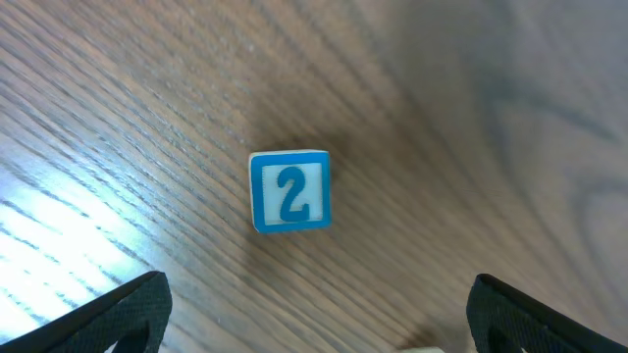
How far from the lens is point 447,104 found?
0.541 feet

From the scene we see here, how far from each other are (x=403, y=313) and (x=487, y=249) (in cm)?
6.0

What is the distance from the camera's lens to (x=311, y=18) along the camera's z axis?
14.5cm

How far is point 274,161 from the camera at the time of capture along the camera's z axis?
4.62 inches

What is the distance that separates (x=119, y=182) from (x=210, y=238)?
4.5 cm

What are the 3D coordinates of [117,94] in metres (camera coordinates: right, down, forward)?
(-0.083, -0.034, 0.131)

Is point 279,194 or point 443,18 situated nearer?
point 279,194

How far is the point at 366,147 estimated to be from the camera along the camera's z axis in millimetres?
158

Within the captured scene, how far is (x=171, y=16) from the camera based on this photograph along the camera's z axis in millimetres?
132

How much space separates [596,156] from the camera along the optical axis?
190 millimetres

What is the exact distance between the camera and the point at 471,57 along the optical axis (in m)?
0.165

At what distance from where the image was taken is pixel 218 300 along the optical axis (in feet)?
0.491

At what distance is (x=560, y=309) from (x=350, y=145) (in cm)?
17.2

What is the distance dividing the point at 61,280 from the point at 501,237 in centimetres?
22.0

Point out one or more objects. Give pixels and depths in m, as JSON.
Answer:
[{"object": "tabletop", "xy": [119, 117], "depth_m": 0.132}]

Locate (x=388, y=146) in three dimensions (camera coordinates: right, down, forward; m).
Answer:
(0.036, -0.015, 0.160)

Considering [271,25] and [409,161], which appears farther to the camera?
[409,161]
